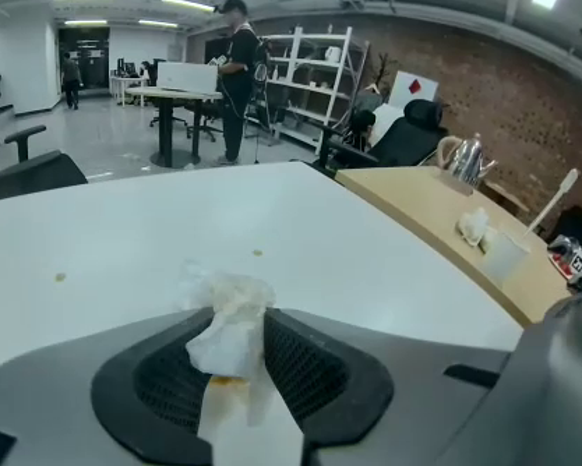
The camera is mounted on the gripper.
| more distant of point (x=191, y=69) / point (x=84, y=200) | Point (x=191, y=69). |
| estimated depth of point (x=423, y=226) | 390 mm. |
| nearest pick (point (x=395, y=295), point (x=190, y=14)) | Point (x=395, y=295). |
| distant one of point (x=196, y=226), point (x=344, y=253) | Point (x=344, y=253). |
| point (x=196, y=226) / point (x=423, y=226) distance | 397 mm. |
